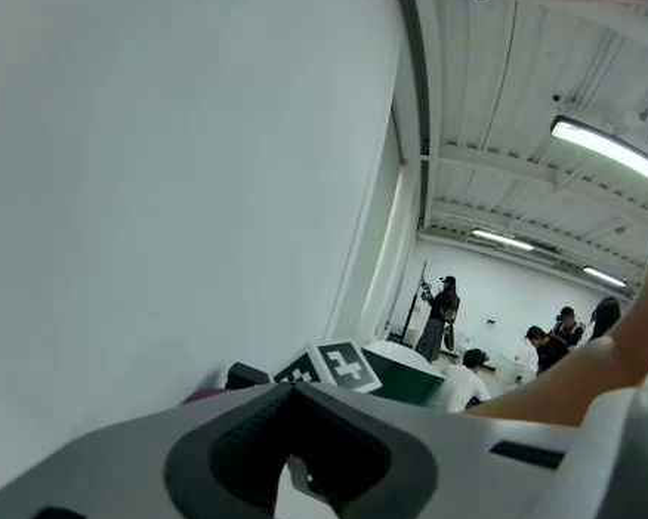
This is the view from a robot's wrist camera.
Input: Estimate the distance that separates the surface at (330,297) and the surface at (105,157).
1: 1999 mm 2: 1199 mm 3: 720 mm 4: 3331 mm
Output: 3
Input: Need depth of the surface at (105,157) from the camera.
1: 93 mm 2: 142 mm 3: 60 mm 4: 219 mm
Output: 2
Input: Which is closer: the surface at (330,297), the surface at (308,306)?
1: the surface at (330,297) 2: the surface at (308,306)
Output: 2
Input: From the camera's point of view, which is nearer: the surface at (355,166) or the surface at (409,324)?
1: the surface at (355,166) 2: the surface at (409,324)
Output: 1
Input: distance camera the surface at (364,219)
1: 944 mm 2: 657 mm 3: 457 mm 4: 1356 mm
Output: 1
